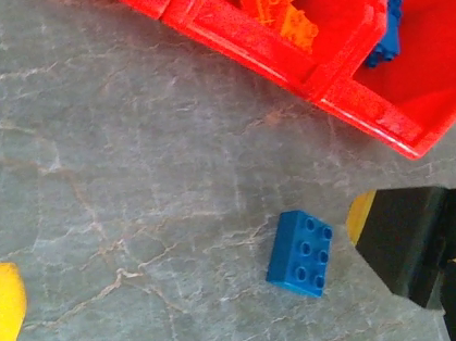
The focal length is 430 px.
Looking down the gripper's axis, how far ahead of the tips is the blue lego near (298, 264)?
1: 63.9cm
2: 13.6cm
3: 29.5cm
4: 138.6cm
2
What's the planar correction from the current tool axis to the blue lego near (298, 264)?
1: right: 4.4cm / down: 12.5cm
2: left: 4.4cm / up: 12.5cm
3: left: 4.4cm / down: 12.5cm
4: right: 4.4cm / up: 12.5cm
1
